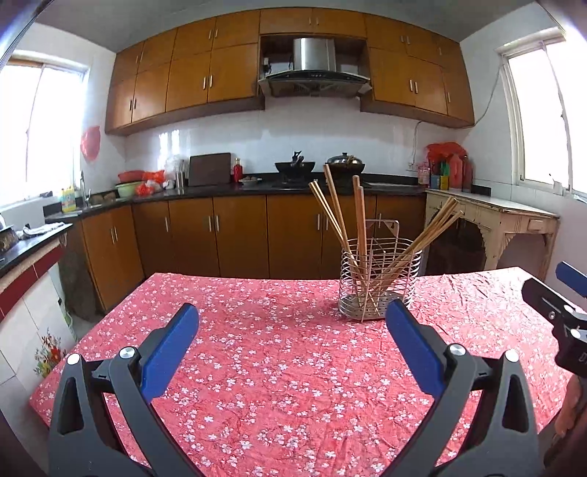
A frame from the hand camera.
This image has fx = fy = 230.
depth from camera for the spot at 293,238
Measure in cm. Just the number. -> 157
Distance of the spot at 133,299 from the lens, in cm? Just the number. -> 40
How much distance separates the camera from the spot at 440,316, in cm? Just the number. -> 36
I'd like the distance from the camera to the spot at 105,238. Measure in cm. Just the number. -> 119
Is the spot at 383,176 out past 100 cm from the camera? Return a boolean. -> True
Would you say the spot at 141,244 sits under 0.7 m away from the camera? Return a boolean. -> False
